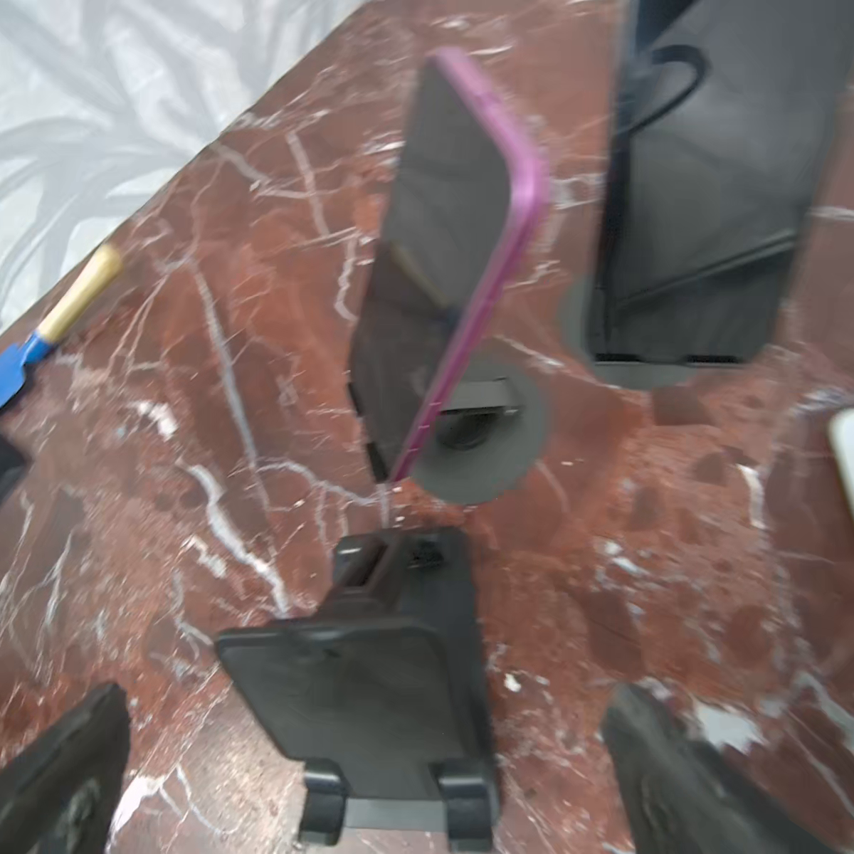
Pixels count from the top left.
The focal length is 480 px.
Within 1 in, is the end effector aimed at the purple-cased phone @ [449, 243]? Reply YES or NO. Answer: NO.
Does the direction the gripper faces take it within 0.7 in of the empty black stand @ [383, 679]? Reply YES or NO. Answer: NO.
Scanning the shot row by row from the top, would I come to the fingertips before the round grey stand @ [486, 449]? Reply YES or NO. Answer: NO.
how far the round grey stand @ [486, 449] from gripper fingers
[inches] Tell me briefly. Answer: 7 in.
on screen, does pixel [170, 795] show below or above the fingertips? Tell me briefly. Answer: Pixel [170, 795] appears below the fingertips in the photo.
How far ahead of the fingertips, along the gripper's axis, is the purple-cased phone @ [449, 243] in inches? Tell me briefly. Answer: I'd say 4 in.
